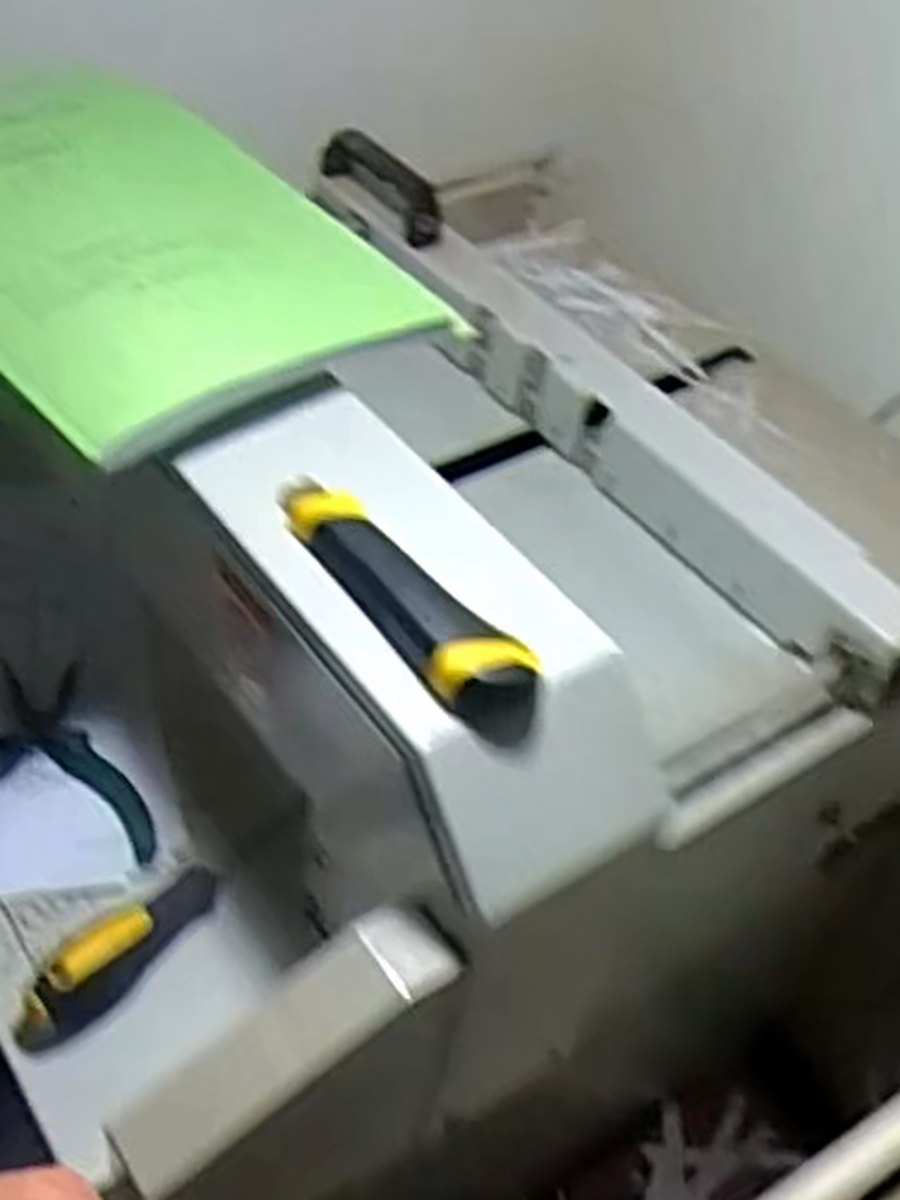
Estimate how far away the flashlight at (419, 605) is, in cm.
52.8
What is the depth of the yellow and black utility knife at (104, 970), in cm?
61.1
